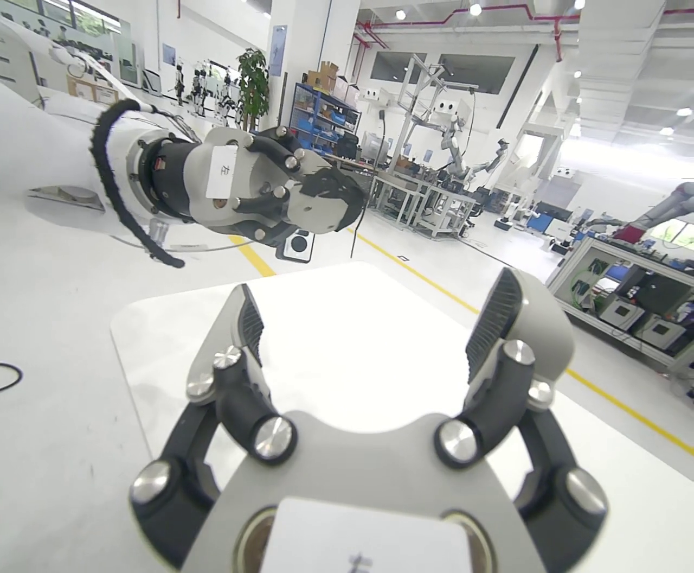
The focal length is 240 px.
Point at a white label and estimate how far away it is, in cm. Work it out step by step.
Location: (314, 536)
Edges: (270, 535), (466, 535)
Span in the image = 466 − 270 = 196 px
Physical span ≈ 3.5 cm
Distance from the camera = focal length × physical span ÷ span in the image = 240 × 3.5 ÷ 196 = 4.3 cm
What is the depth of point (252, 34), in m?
5.437
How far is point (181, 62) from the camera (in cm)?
508.4
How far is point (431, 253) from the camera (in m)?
3.472
